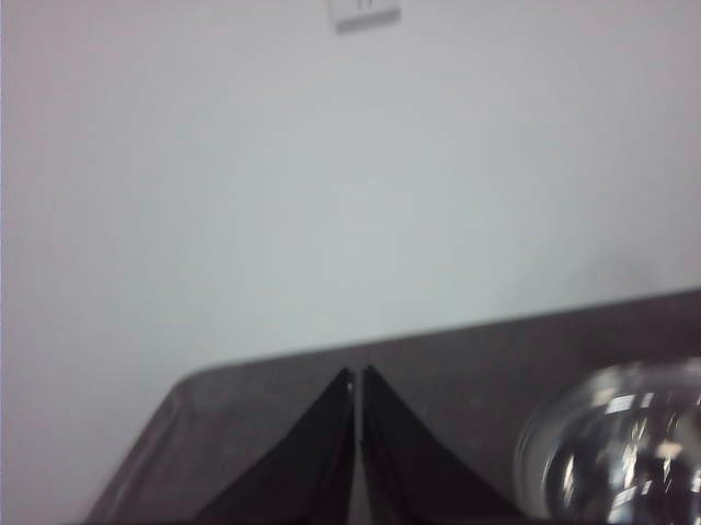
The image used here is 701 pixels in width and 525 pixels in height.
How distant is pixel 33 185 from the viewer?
735 mm

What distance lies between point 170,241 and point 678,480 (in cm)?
68.6

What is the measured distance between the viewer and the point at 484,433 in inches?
22.13

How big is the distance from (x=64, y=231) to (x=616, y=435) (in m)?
0.768

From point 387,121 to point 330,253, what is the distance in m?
0.212

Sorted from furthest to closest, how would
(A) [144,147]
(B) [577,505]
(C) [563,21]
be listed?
1. (A) [144,147]
2. (C) [563,21]
3. (B) [577,505]

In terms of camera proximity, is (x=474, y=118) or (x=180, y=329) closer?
(x=474, y=118)

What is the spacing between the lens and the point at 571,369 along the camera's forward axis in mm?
646

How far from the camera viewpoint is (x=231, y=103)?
0.703m

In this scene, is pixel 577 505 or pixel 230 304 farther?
pixel 230 304

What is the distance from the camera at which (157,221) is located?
2.465ft

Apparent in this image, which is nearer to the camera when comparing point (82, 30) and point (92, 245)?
point (82, 30)

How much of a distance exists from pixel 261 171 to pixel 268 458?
68.0cm

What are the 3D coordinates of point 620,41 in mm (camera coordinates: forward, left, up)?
(665, -340, 294)

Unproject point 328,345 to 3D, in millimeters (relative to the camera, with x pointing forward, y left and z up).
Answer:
(811, 60, -136)

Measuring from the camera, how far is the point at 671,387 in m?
0.354

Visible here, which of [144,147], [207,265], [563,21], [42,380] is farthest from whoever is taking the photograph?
[42,380]

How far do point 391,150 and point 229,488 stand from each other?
67.2cm

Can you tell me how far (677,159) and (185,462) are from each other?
30.74 inches

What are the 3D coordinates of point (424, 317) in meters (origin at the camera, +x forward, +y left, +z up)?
(0.795, -0.096, -0.090)

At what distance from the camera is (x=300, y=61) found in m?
0.687

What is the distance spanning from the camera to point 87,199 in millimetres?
742

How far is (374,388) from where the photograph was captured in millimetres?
111
